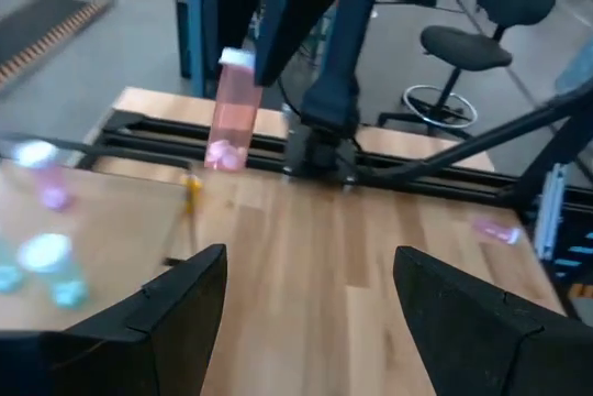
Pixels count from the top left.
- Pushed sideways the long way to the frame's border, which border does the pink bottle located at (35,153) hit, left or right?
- Right.
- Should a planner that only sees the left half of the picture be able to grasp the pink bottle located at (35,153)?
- Yes.
